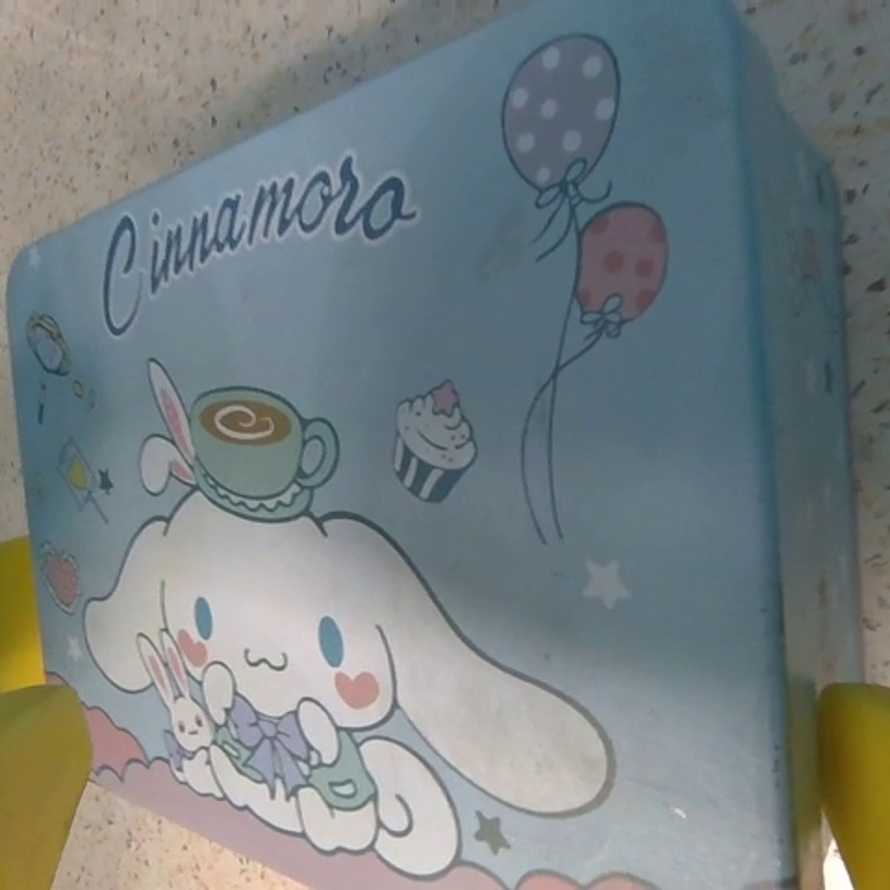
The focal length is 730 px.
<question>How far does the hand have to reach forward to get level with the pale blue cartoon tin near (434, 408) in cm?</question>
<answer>About 2.3 cm.</answer>
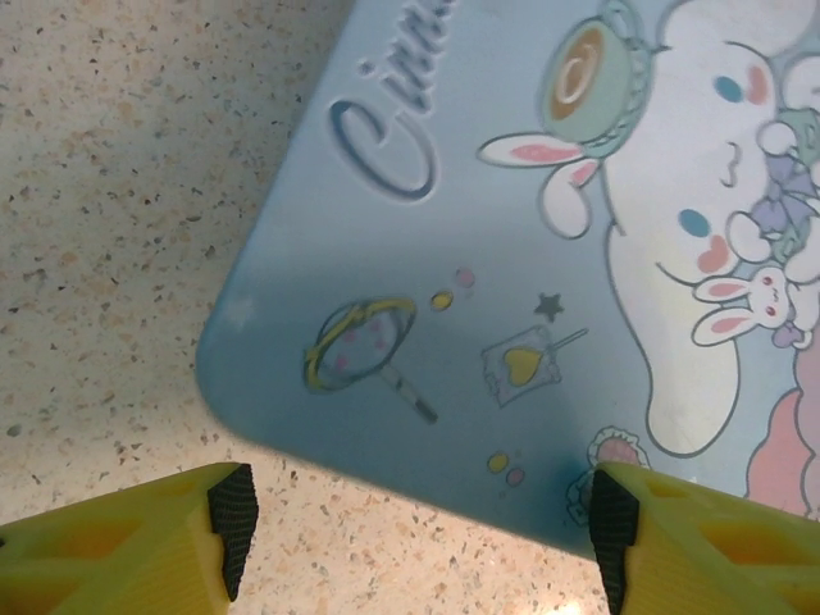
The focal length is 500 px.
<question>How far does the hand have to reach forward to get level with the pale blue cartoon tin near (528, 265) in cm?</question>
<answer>About 2.0 cm.</answer>
